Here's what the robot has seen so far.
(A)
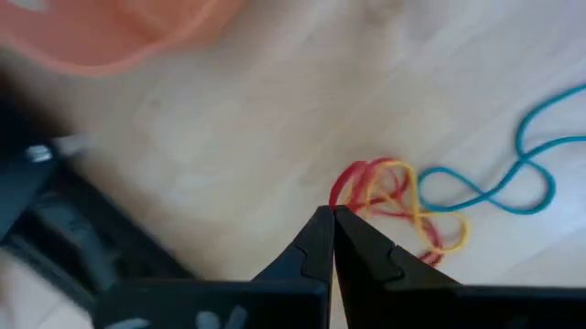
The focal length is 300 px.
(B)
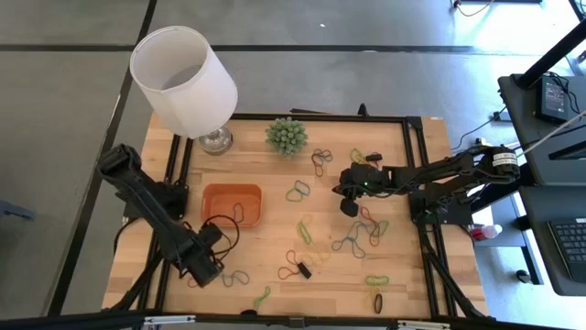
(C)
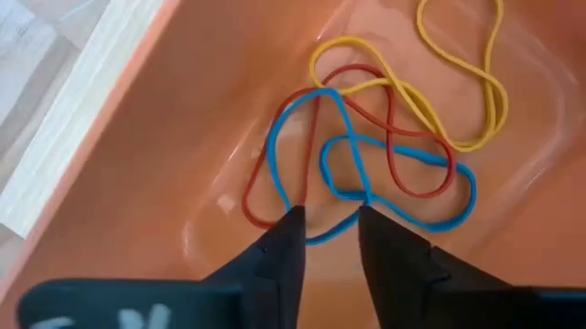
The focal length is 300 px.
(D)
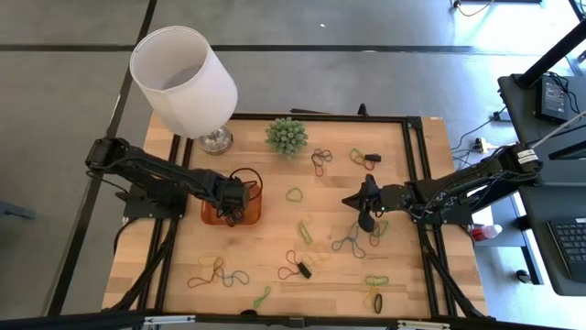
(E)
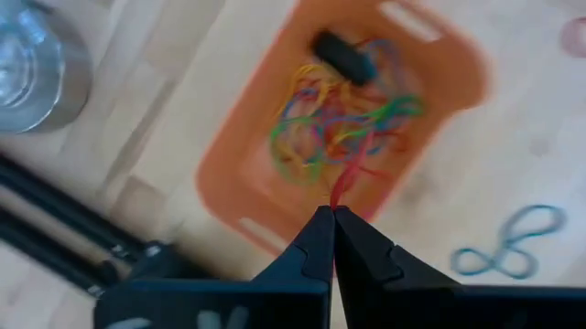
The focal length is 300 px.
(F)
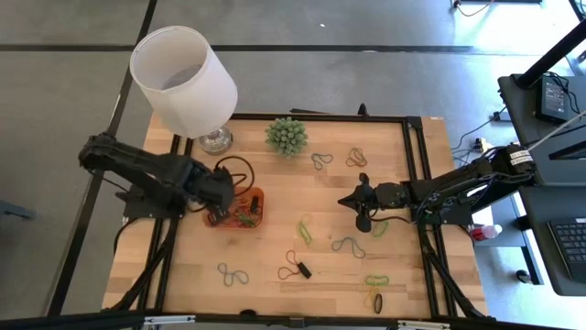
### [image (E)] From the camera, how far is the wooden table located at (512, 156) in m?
0.283 m

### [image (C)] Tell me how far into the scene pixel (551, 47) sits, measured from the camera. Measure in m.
0.121 m

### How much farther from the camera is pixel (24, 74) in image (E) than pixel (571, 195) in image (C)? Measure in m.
0.139 m

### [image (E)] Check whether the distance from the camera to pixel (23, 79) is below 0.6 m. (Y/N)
Y

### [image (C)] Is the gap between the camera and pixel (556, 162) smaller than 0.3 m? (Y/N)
Y

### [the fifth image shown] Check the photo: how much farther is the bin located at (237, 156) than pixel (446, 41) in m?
0.084 m

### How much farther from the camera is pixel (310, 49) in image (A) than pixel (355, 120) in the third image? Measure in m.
0.028 m

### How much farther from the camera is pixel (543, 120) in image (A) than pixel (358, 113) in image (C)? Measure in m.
0.029 m

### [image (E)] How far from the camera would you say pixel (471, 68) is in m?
0.206 m

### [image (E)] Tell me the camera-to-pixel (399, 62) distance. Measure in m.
0.273 m

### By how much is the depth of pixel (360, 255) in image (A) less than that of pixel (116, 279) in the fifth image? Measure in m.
0.230 m

